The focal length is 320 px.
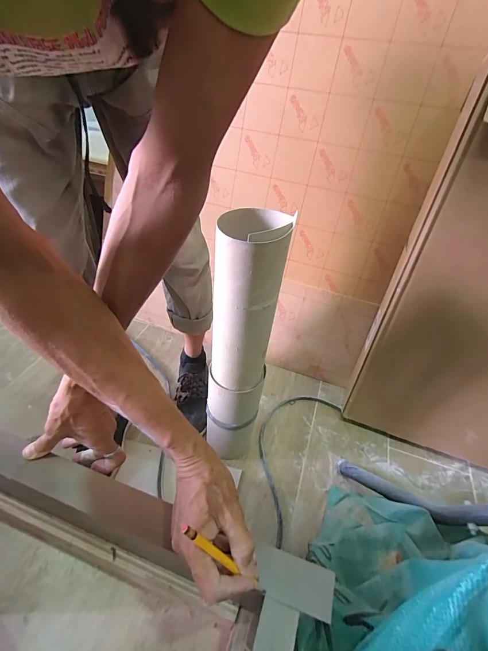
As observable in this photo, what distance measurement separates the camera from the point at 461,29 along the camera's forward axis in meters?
0.62

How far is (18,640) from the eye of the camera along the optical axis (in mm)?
382

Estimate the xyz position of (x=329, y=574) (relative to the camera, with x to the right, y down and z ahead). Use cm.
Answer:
(9.0, 26.4, 33.9)

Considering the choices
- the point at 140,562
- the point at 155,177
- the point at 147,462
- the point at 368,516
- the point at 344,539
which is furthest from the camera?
the point at 147,462

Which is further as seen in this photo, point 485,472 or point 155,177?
point 485,472

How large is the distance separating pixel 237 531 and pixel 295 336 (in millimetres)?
722

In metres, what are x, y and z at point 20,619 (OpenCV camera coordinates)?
(-0.276, 0.363, 0.395)

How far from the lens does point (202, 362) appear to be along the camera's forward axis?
882 mm

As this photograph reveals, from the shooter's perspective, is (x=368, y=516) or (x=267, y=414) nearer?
(x=368, y=516)

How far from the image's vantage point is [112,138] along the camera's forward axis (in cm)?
51.4

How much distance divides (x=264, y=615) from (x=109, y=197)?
3.570ft

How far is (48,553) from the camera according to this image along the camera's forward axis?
17.69 inches

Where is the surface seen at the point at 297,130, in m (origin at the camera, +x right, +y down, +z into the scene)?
(0.134, -0.488, 0.798)

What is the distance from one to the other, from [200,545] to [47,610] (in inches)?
11.29

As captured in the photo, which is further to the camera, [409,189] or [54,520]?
[409,189]

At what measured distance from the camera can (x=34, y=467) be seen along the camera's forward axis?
0.40m

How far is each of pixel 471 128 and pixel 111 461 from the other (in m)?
0.74

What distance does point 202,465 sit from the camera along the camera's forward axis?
325 millimetres

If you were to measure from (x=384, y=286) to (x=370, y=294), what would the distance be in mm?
40

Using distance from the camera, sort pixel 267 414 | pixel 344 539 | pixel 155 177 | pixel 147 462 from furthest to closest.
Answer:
pixel 267 414 → pixel 147 462 → pixel 344 539 → pixel 155 177

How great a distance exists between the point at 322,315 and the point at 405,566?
64.2cm

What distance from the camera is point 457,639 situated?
237 mm

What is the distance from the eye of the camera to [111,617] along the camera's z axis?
0.41 m
